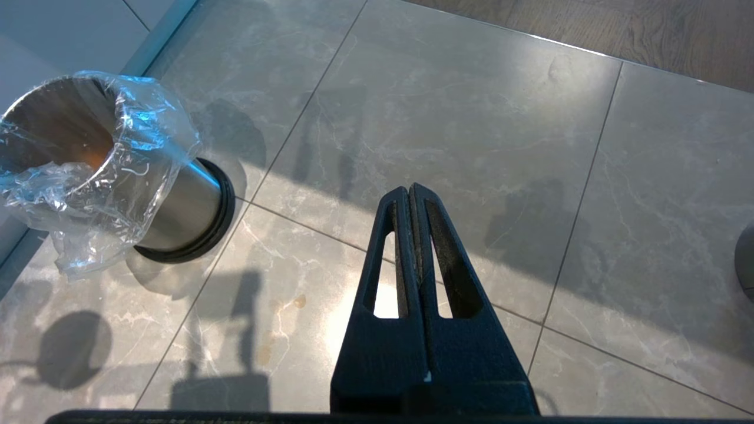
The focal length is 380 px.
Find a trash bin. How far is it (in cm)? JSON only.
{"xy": [106, 183], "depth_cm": 45.9}
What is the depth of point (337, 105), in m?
0.771
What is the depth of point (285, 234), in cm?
69.9
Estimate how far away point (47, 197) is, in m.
0.447
